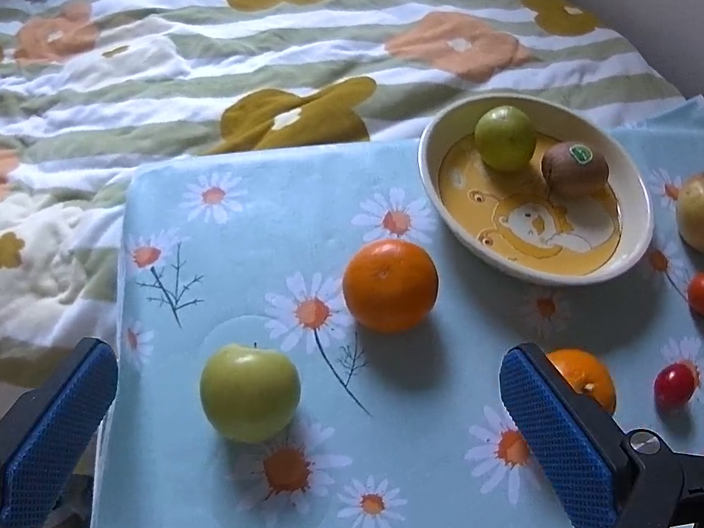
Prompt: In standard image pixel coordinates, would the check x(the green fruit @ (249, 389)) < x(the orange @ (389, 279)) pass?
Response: Yes.

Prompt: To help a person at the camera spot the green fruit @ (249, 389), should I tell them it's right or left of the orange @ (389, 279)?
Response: Left.

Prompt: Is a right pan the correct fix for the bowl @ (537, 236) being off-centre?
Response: Yes.

